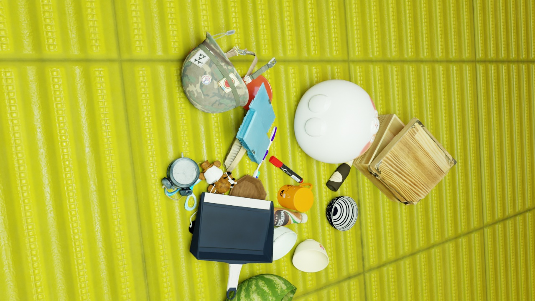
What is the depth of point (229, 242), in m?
1.04
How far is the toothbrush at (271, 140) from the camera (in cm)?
122.3
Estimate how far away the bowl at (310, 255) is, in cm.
127.9
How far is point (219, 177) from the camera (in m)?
1.08
